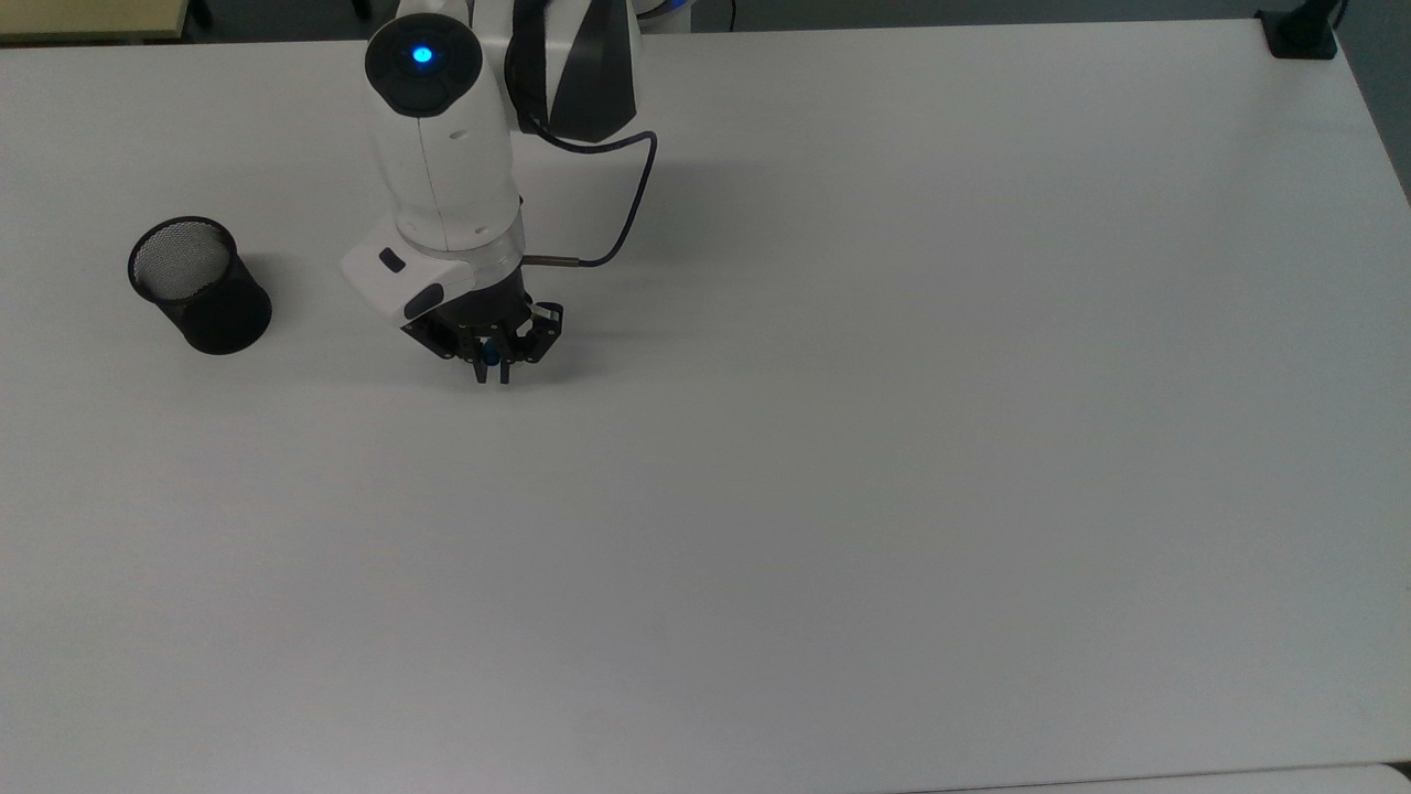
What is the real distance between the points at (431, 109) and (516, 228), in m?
0.13
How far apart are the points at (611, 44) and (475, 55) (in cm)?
10.2
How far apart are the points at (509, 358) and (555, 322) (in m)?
0.06
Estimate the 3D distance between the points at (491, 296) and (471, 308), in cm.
2.0
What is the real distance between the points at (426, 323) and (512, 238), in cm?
15.7
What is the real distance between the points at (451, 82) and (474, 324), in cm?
22.4
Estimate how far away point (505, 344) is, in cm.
81.5
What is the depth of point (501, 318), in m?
0.76
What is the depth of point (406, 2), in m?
0.65
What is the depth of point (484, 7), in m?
0.65
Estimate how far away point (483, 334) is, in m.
0.81
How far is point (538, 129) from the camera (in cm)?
69.1
